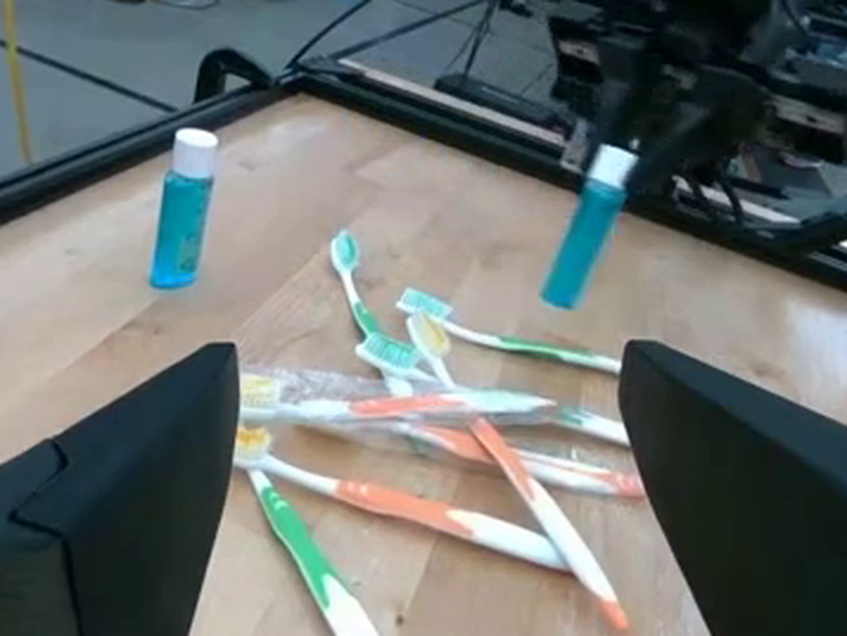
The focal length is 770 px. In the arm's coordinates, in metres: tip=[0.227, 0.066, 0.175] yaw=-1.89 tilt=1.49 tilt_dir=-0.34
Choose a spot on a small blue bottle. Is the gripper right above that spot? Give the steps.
Small blue bottle: at (582, 243)
Where the gripper would land: below the image
Gap right in the image ≈ 0.137 m
Gap up in the image ≈ 0.292 m
Image right, in the arm's axes = (cos(yaw), sin(yaw)) = (cos(-1.89), sin(-1.89)) = (-0.314, -0.949)
Image up, in the arm's axes = (-sin(yaw), cos(yaw)) = (0.949, -0.314)
Move = gap right × image right + gap up × image up = 0.137 × (-0.314, -0.949) + 0.292 × (0.949, -0.314) = (0.234, -0.222) m
New position = tip + move = (0.227, 0.066) + (0.234, -0.222) = (0.461, -0.156) m
Distance to move = √(0.234² + (-0.222)²) = 0.323 m
Lined up (within 0.02 m)? 0.323 ≥ 0.02, so no
